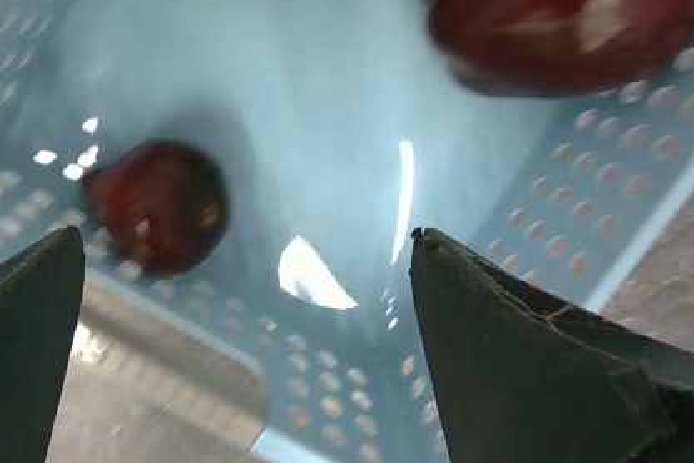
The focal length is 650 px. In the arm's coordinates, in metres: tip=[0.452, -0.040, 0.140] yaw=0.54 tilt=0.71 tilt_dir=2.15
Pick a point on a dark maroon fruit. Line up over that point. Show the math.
Dark maroon fruit: pixel (162, 207)
Where the gripper would land: (255, 151)
Gap right in the image ≈ -0.032 m
Gap up in the image ≈ -0.013 m
Image right, in the arm's axes = (cos(yaw), sin(yaw)) = (cos(0.54), sin(0.54)) = (0.858, 0.514)
Image up, in the arm's axes = (-sin(yaw), cos(yaw)) = (-0.514, 0.858)
Move = gap right * image right + gap up * image up = -0.032 * (0.858, 0.514) + (-0.013) * (-0.514, 0.858) = (-0.021, -0.028) m
New position = tip + move = (0.452, -0.040) + (-0.021, -0.028) = (0.431, -0.068) m
Distance to move = sqrt((-0.021)^2 + (-0.028)^2) = 0.035 m
Lined up already (within 0.02 m)? 0.035 >= 0.02, so no
